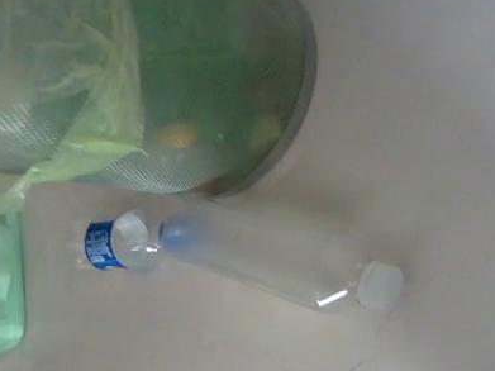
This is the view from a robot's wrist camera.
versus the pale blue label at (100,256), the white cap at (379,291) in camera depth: closer
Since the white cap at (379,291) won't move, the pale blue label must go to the right in the image to meet it.
